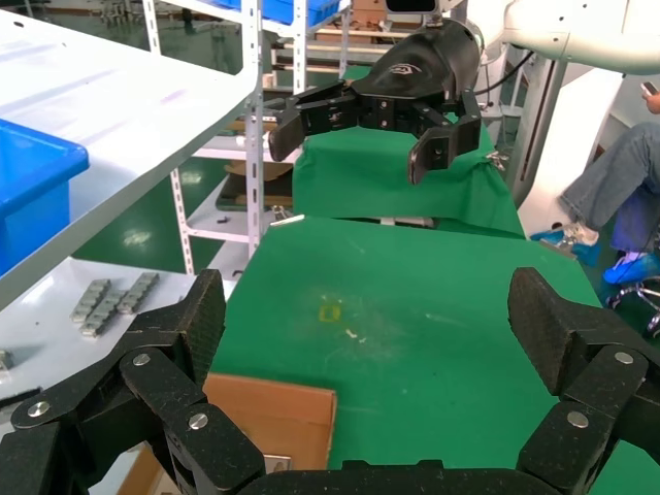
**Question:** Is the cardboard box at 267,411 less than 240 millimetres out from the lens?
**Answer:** no

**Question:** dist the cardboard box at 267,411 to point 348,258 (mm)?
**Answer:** 350

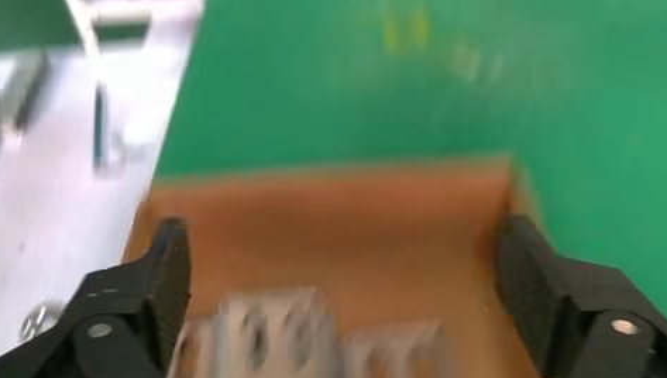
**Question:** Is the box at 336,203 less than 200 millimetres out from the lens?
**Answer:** no

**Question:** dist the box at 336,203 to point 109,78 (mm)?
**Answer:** 433

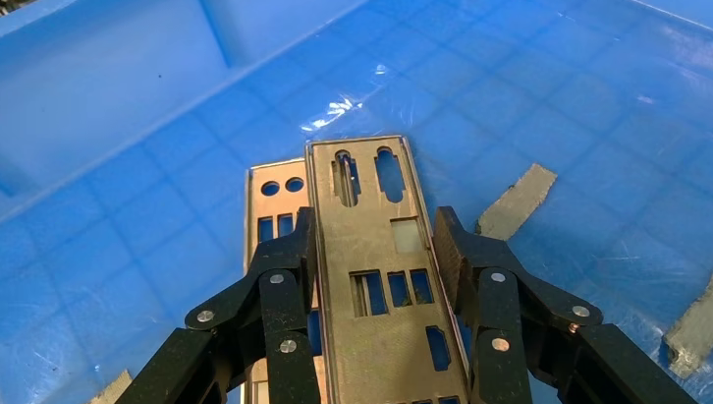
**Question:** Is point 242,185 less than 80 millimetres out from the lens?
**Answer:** no

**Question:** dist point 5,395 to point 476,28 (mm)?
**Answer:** 292

